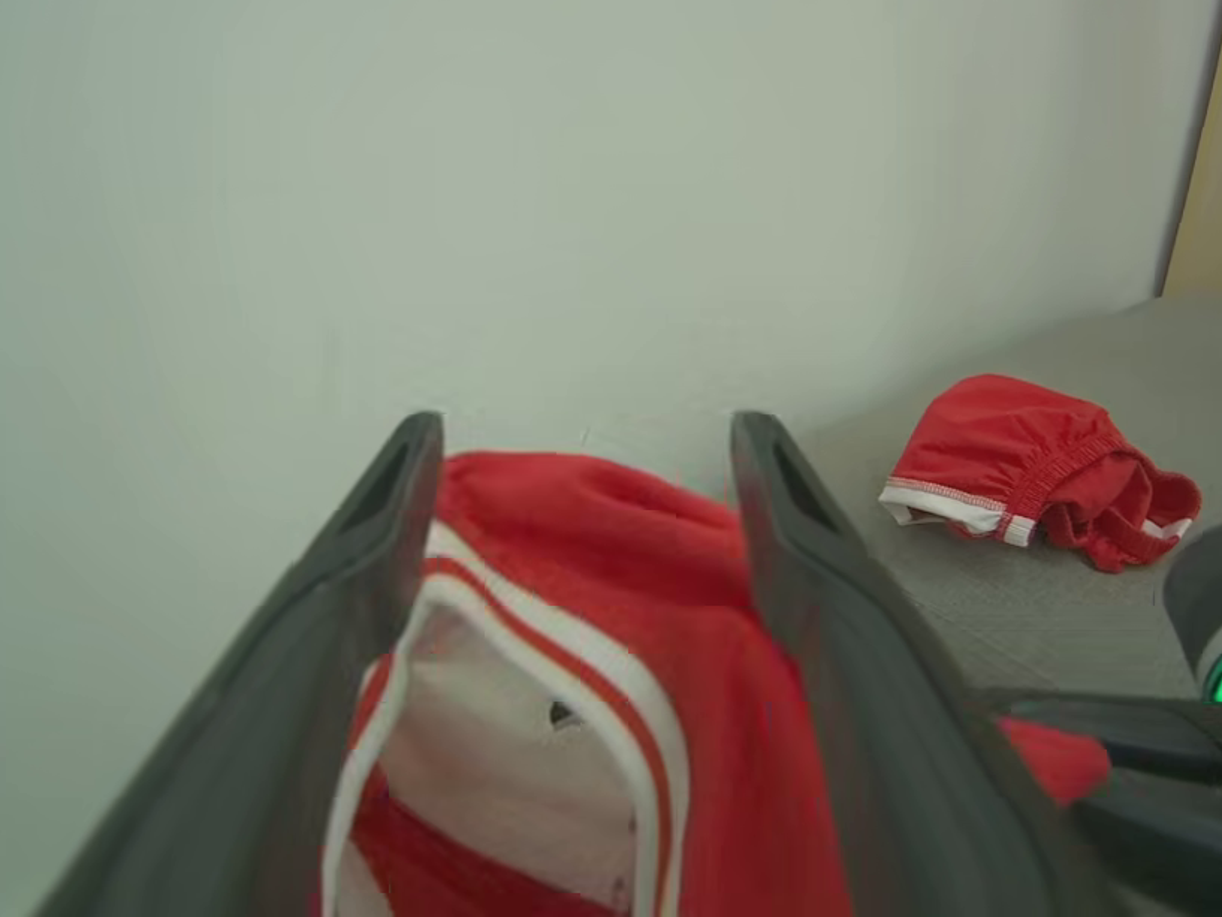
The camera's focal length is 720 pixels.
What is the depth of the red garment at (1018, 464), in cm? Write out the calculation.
Real size: about 19.8 cm
Opposite edges: (911, 439), (1198, 508)
Size in pixels = sqrt((1198 - 911)^2 + (508 - 439)^2) = 295 px
Depth = focal length * real size / size in pixels = 720 * 19.8 / 295 = 48.3 cm
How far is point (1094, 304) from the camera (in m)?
1.236
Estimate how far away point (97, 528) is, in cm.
48.8
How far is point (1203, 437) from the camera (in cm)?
61.4
